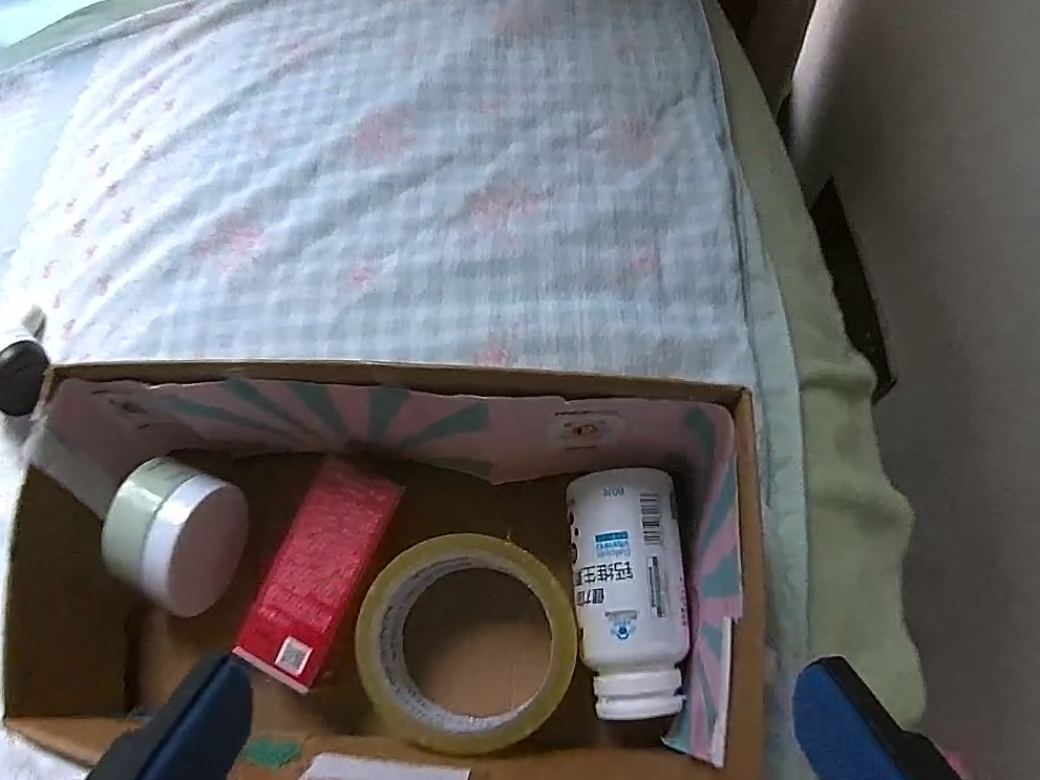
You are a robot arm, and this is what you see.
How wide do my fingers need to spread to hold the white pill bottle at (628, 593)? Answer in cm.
4.7 centimetres
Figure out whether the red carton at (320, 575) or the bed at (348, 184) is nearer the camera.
the red carton
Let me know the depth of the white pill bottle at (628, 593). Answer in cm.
25.6 centimetres
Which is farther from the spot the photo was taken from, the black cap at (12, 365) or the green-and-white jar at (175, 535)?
the black cap
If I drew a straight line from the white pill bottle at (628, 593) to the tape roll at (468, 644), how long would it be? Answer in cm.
8.8 centimetres
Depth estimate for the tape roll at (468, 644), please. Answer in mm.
300 millimetres
